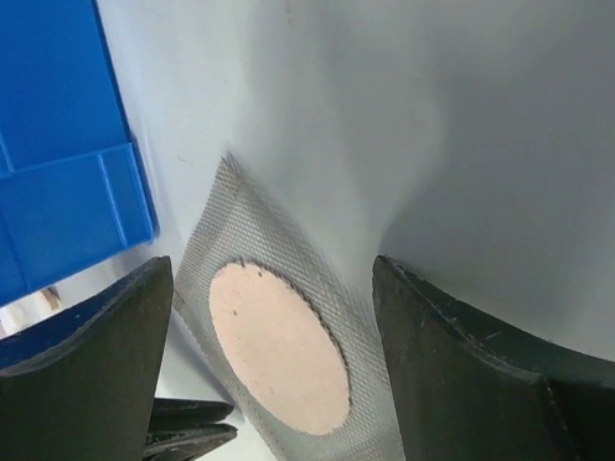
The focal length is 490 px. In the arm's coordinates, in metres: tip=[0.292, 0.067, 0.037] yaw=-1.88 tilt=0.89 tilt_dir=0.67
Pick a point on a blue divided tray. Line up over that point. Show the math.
Blue divided tray: pixel (6, 158)
Spot straight below the gripper: (322, 240)
Offset right in the picture ≈ -0.113 m
Offset up in the picture ≈ 0.018 m
Picture right, in the arm's axes = (cos(yaw), sin(yaw)) = (cos(-1.88), sin(-1.88)) = (-0.304, -0.953)
Picture up, in the arm's axes = (-sin(yaw), cos(yaw)) = (0.953, -0.304)
Move = offset right · picture right + offset up · picture up = -0.113 · (-0.304, -0.953) + 0.018 · (0.953, -0.304) = (0.052, 0.102) m
Target = tip + move = (0.292, 0.067) + (0.052, 0.102) = (0.344, 0.169) m
Distance to move = √(0.052² + 0.102²) = 0.114 m
Lined up before the move (within 0.02 m)? 0.114 ≥ 0.02, so no
